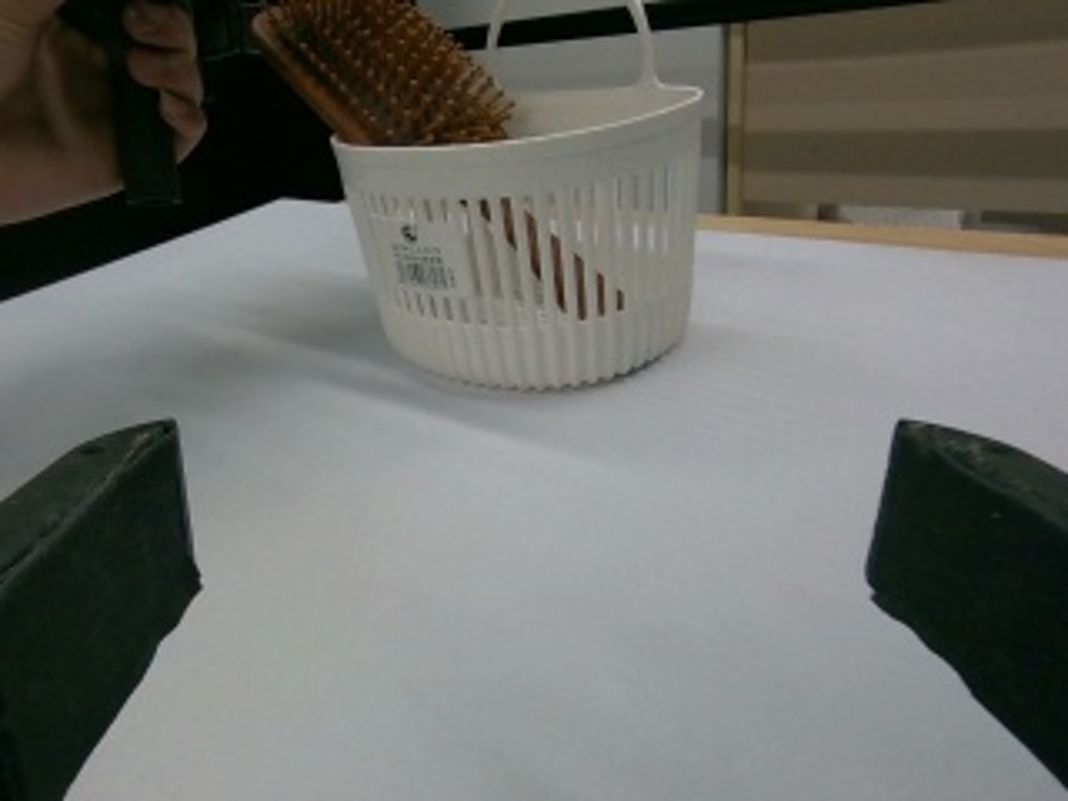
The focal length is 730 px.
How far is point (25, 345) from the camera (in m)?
0.44
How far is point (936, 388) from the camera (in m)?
0.26
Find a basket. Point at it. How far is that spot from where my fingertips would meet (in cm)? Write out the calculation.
Where the fingertips would meet: at (519, 442), depth ≈ 11.2 cm
Basket: at (542, 282), depth ≈ 27.5 cm
Forward = object depth - fingertip depth = 27.5 - 11.2 = 16.3 cm
Right of the fingertips ≈ 2.1 cm
Down from the fingertips ≈ -5.1 cm
Total distance = √(forward² + right² + down²) = √(16.3² + 2.1² + (-5.1)²) = 17.2 cm
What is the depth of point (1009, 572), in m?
0.07
